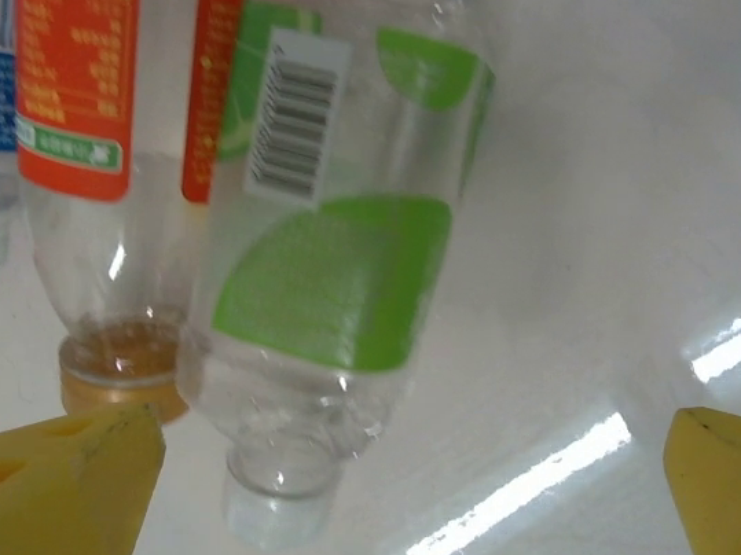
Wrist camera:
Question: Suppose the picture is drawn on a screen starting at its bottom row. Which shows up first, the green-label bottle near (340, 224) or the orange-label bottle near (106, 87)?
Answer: the green-label bottle

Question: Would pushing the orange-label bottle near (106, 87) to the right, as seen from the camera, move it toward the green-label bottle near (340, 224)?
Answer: yes

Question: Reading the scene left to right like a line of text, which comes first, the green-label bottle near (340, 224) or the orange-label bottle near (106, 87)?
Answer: the orange-label bottle

